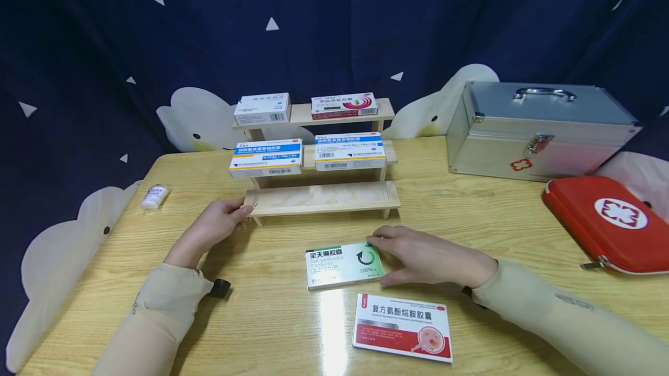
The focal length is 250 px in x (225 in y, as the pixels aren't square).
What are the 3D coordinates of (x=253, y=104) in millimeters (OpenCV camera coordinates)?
(-140, -167, 451)

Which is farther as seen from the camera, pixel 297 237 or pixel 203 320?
pixel 297 237

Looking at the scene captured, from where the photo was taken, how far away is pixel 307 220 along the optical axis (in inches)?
19.59

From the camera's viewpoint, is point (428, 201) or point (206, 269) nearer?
point (206, 269)

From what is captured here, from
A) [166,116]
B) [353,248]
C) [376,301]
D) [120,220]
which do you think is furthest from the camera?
[166,116]

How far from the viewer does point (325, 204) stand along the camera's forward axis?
0.47 metres

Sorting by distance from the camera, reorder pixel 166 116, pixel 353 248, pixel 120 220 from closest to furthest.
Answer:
pixel 353 248, pixel 120 220, pixel 166 116

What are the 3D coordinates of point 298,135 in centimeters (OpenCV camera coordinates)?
(-8.3, -14.8, 63.5)

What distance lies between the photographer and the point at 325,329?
37.4 centimetres

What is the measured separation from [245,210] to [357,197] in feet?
0.69

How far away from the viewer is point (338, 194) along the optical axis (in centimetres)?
48.2

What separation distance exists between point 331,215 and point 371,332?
227 mm

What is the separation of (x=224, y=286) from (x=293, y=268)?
0.11m

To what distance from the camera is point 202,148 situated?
2.175ft

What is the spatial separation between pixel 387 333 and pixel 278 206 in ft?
0.93

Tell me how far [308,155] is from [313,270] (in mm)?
233

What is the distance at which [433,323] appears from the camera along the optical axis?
1.144ft

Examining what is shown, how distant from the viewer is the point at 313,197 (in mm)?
482

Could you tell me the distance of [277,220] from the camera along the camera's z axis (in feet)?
1.66

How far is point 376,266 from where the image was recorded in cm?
41.4

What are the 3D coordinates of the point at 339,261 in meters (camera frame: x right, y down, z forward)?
(0.013, 0.139, 0.421)

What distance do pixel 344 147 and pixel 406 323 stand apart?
0.32 meters
